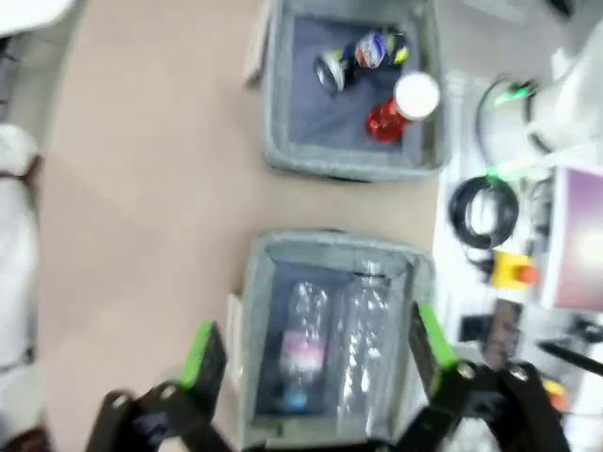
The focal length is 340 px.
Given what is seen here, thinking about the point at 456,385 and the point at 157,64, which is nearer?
the point at 456,385

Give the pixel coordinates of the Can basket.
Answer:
(279, 104)

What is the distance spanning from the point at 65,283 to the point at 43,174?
0.170m

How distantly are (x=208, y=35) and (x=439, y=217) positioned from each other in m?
0.513

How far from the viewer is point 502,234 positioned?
61.4cm

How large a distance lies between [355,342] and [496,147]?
0.458 m

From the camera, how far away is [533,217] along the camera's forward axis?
63.5 centimetres

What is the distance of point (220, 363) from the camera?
125mm

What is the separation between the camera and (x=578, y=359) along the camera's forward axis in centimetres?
42.9

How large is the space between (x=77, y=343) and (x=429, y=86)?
57.7 cm

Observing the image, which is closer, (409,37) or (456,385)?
(456,385)

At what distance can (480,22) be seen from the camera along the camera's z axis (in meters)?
1.352

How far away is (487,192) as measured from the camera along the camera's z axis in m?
0.622

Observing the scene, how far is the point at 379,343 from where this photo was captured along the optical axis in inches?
17.39

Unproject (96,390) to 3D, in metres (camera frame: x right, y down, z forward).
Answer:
(-0.311, 0.241, 0.413)

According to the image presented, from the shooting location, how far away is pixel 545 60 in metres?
1.338

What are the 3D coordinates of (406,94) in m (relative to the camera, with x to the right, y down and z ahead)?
(0.113, -0.147, 0.336)
